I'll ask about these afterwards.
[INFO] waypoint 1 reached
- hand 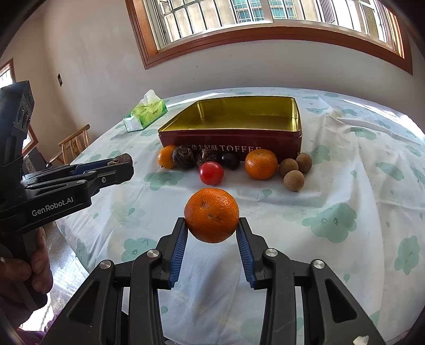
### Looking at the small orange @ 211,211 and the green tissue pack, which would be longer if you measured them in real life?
the green tissue pack

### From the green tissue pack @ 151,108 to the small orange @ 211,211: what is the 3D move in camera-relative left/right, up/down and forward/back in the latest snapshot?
right 19.7 cm, down 25.5 cm, back 36.4 cm

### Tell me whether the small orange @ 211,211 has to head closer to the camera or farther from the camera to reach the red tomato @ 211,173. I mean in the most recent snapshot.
farther

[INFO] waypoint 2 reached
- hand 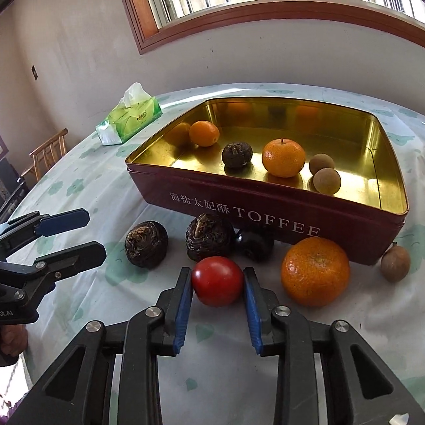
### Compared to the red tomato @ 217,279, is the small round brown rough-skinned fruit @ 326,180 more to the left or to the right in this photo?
right

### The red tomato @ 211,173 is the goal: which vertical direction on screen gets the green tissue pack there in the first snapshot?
down

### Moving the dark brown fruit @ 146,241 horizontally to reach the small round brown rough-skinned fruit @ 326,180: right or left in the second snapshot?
right

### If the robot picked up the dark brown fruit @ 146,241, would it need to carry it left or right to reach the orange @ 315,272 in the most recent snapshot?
right

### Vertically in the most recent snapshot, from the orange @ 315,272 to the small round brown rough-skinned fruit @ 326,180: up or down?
up

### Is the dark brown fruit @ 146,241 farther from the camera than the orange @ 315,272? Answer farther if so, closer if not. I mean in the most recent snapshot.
farther

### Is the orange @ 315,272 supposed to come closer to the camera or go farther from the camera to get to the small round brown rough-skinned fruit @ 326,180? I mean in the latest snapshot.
farther

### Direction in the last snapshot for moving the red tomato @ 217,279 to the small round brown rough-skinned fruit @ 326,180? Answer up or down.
up

